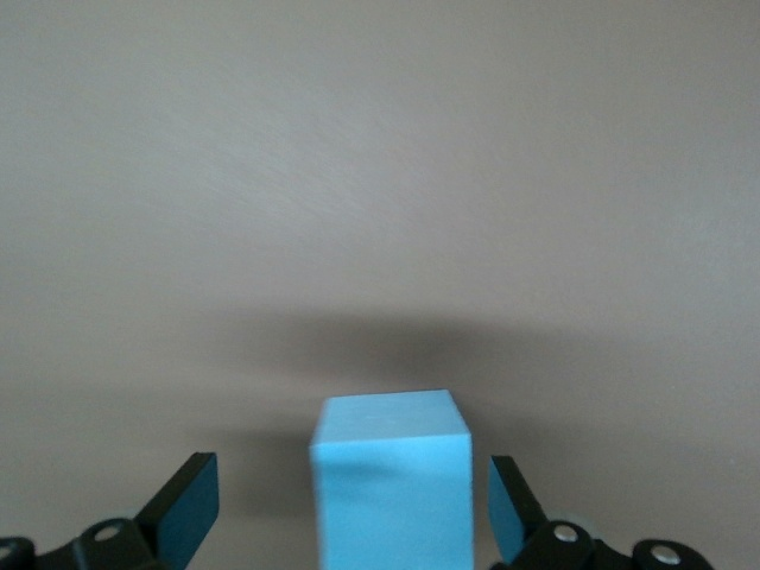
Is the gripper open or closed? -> The gripper is open.
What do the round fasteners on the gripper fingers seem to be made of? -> Metal
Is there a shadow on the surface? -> Yes, there is.
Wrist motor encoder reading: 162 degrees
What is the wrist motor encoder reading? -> 162 degrees
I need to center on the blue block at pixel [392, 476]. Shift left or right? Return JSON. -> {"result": "right"}
